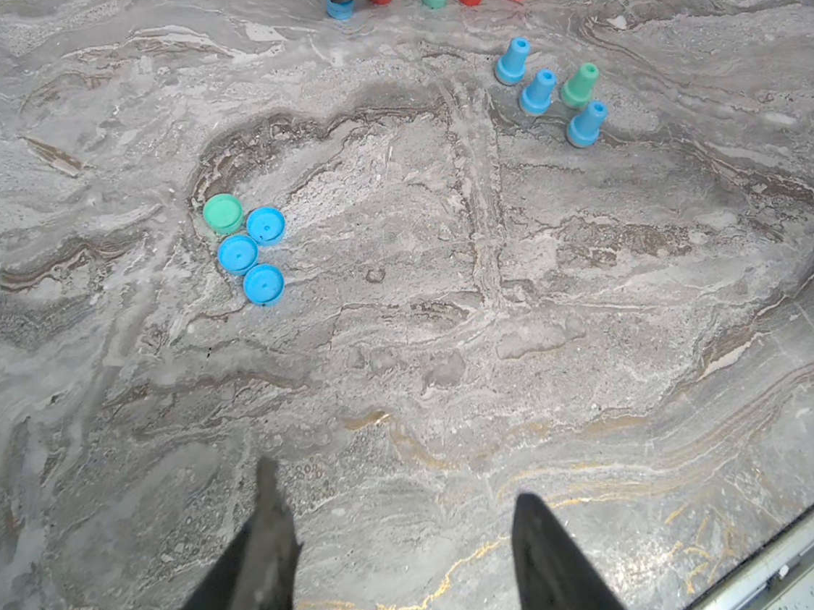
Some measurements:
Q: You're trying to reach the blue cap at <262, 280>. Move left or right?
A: Left.
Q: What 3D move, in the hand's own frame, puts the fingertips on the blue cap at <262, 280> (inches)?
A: Left 3.7 in, down 3.0 in, forward 8.6 in.
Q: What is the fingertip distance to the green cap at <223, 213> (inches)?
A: 11.2 in.
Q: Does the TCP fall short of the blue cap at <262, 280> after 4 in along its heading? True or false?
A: True.
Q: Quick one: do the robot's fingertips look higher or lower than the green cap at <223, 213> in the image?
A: Lower.
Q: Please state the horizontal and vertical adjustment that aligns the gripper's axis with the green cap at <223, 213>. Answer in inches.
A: Left 5.0 in, down 1.8 in.
